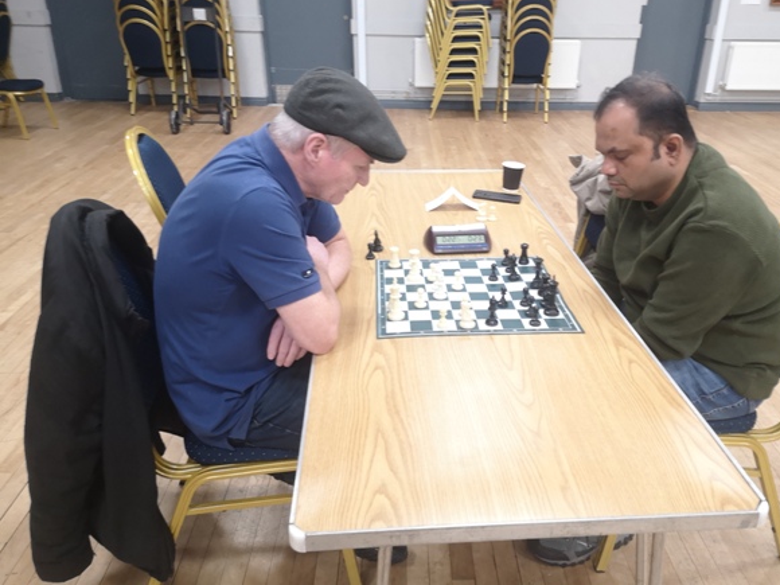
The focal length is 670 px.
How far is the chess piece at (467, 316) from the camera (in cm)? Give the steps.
Endpoints: (466, 300), (465, 330)
Physical span ≈ 7.1 cm
Apparent span = √((466 − 465)² + (330 − 300)²) = 30 px
Depth = focal length × physical span ÷ apparent span = 670 × 7.1 ÷ 30 = 158.6 cm
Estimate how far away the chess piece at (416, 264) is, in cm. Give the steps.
Endpoints: (415, 248), (415, 284)
Physical span ≈ 9.8 cm
Apparent span = 284 − 248 = 36 px
Depth = focal length × physical span ÷ apparent span = 670 × 9.8 ÷ 36 = 182.4 cm
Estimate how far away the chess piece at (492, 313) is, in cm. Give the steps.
Endpoints: (492, 297), (492, 326)
Physical span ≈ 7.2 cm
Apparent span = 326 − 297 = 29 px
Depth = focal length × physical span ÷ apparent span = 670 × 7.2 ÷ 29 = 166.3 cm
